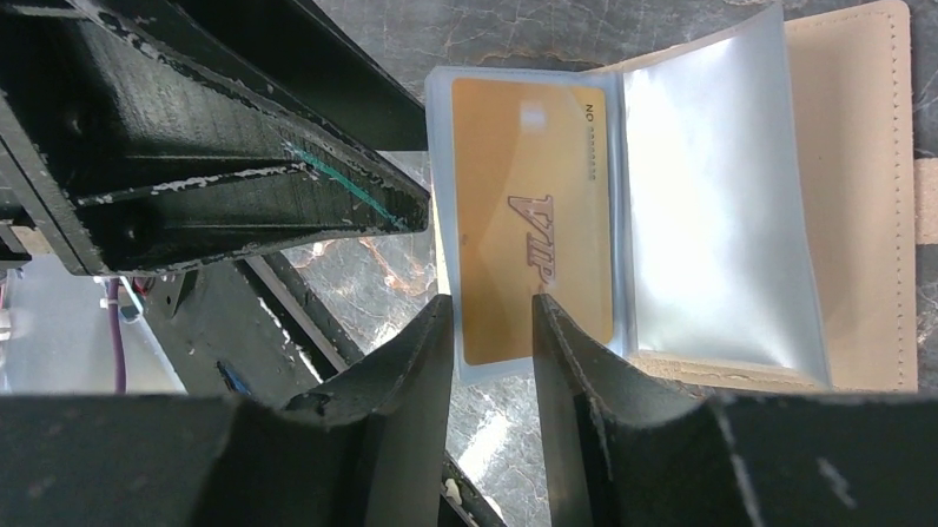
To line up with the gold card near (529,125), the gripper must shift right.
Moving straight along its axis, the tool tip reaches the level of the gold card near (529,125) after 3.6 centimeters.
